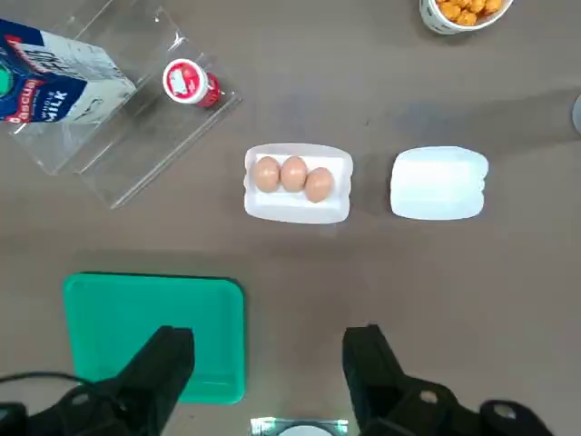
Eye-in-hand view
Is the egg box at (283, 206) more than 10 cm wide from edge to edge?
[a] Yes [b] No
a
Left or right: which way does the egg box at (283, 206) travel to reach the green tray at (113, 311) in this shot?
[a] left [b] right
a
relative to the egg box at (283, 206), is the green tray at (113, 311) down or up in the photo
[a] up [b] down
b
